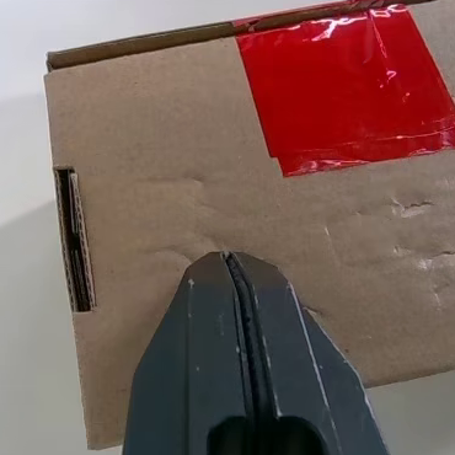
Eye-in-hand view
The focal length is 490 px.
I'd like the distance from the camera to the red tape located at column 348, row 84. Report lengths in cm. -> Around 11.4 centimetres.
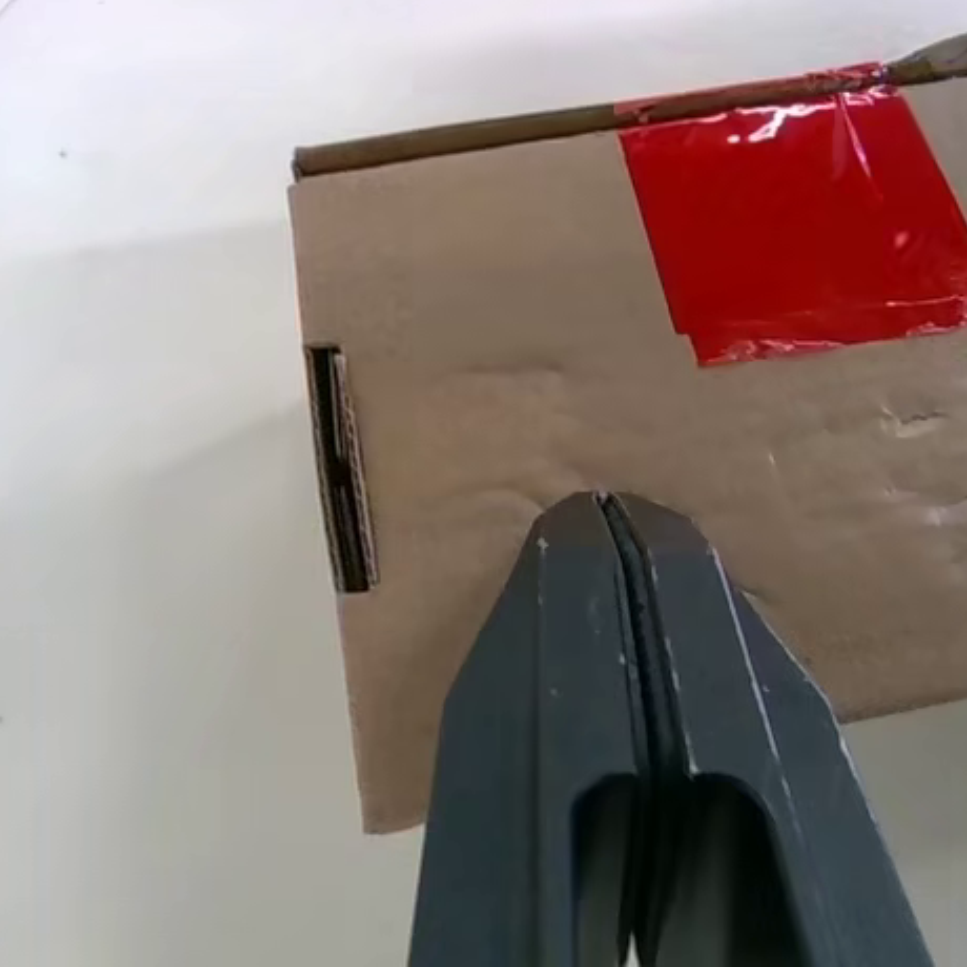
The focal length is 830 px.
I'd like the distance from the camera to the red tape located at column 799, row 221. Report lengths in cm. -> Around 11.8 centimetres.
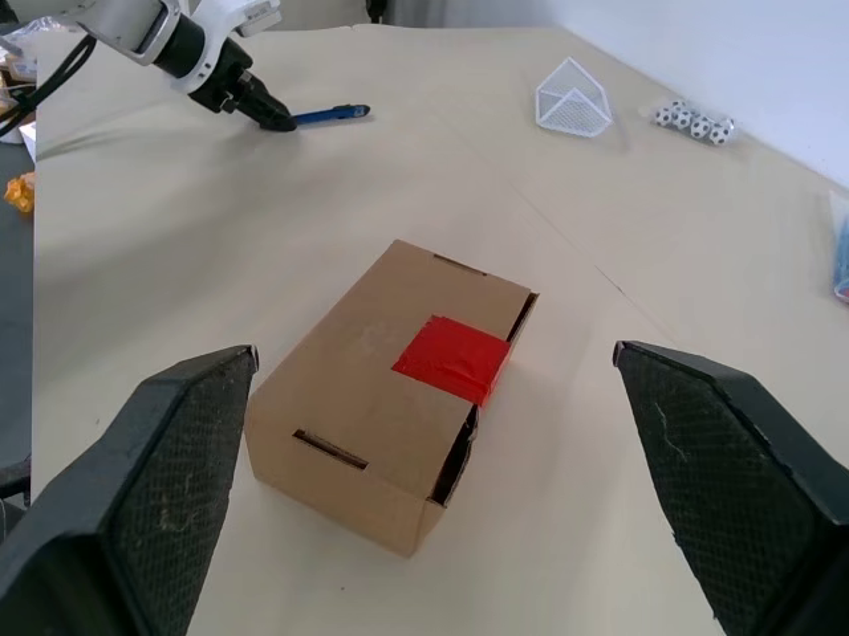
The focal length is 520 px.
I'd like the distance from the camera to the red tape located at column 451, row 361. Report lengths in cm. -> Around 24.7 centimetres.
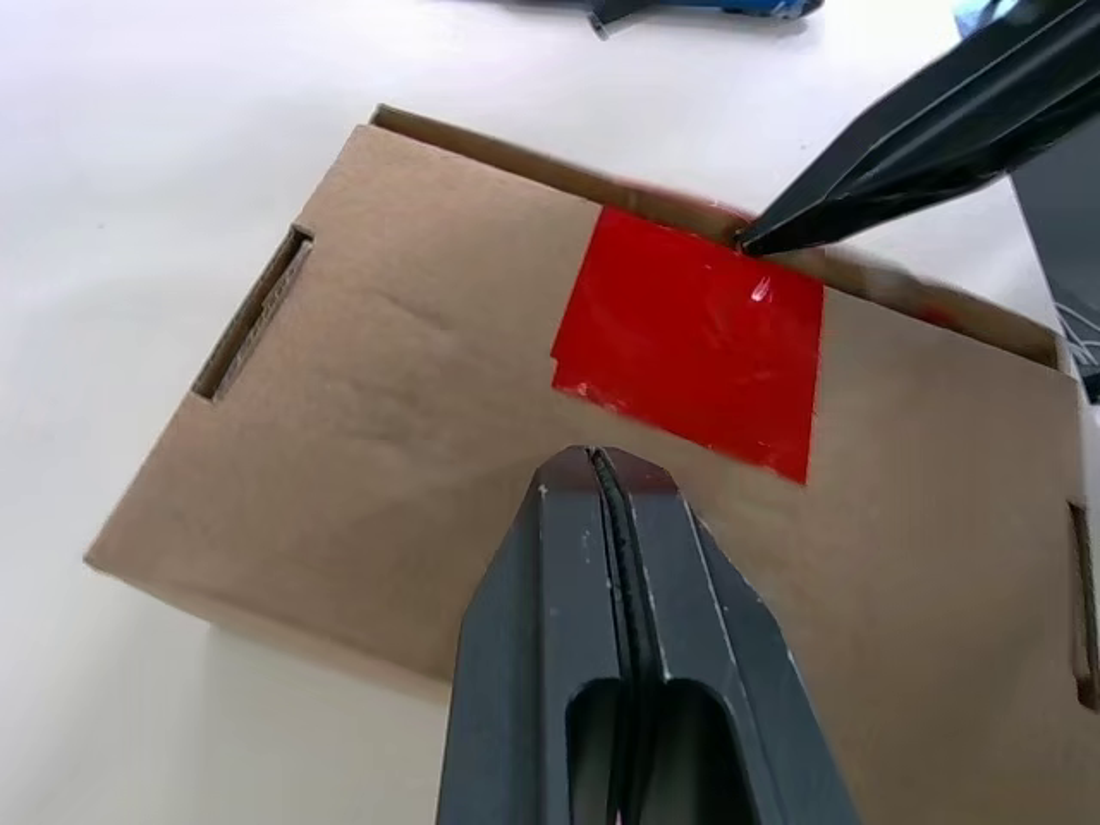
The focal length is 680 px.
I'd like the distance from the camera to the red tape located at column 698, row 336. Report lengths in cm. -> Around 11.5 centimetres.
